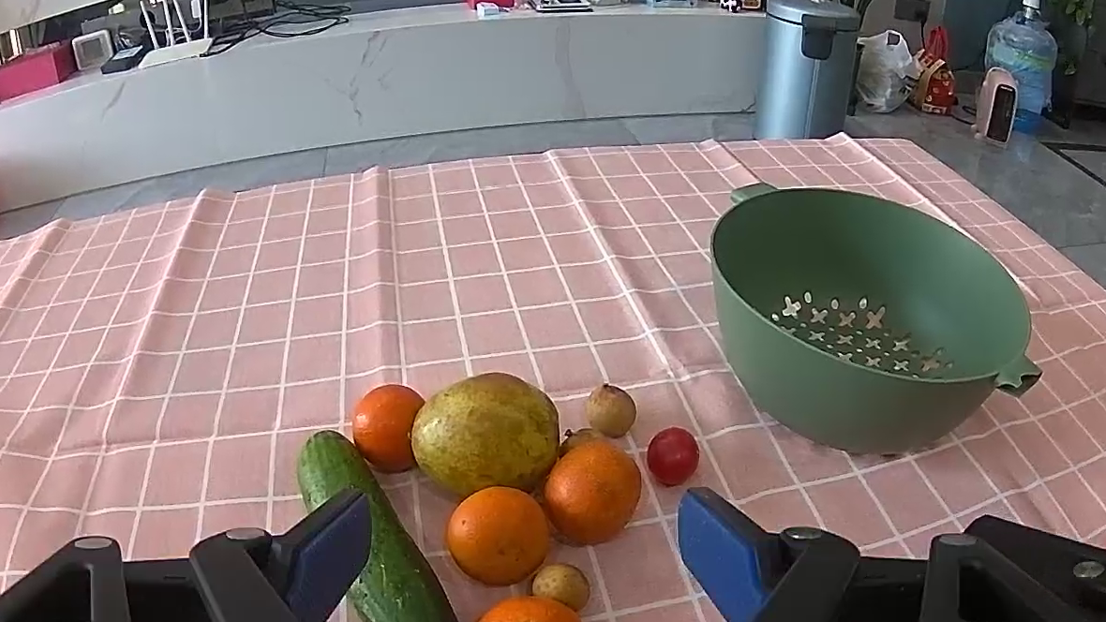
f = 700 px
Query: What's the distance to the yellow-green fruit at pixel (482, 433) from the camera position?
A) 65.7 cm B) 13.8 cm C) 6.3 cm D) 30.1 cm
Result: D
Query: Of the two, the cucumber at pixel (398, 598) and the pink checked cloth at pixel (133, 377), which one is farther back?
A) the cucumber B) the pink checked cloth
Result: B
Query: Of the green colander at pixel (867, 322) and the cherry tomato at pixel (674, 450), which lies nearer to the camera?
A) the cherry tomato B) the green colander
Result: A
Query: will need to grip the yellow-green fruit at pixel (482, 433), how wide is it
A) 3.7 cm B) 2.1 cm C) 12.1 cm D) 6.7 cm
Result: D
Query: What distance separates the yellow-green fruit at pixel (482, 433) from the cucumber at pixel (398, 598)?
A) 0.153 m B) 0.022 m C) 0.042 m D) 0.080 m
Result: D
